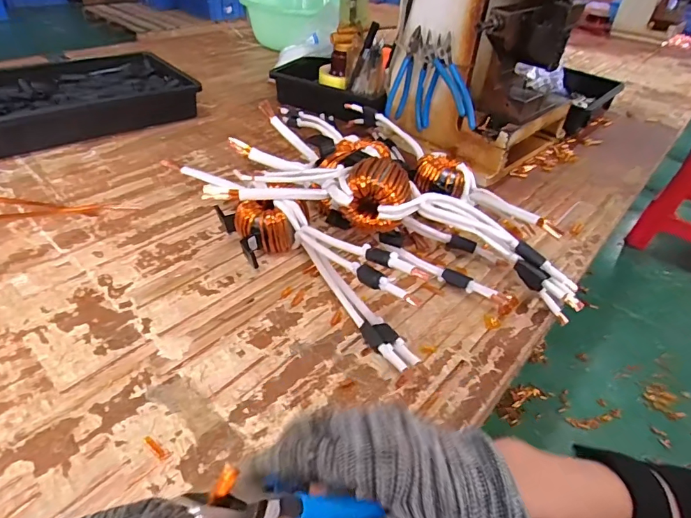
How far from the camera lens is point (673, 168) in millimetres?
2195

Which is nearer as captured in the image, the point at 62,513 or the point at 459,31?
the point at 62,513

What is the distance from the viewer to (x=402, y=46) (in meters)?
0.735

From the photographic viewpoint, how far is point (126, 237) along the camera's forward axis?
545mm

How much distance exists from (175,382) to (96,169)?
1.423ft

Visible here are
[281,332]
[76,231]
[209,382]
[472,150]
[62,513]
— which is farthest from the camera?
[472,150]

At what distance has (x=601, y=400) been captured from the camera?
1275 mm

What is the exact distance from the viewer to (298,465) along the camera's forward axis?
0.204m

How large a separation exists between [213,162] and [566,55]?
1.294m

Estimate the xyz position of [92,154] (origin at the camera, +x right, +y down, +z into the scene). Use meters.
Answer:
(-0.400, -0.165, 0.700)

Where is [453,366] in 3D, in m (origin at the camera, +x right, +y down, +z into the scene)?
(0.104, 0.104, 0.423)

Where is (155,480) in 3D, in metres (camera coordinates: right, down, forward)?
(-0.140, 0.163, 0.325)

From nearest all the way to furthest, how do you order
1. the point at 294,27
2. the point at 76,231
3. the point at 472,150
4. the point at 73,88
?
the point at 76,231, the point at 472,150, the point at 73,88, the point at 294,27

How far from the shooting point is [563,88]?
3.424ft

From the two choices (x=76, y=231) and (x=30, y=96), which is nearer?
(x=76, y=231)

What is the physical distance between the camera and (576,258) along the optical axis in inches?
22.68

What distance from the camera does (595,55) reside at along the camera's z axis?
1428 millimetres

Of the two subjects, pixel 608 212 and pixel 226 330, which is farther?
pixel 608 212

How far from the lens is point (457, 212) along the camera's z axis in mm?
490

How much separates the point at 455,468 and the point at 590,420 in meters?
1.204

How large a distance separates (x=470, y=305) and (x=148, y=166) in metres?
0.524

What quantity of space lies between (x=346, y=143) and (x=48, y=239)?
1.335 feet

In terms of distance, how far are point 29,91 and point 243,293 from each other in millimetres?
650
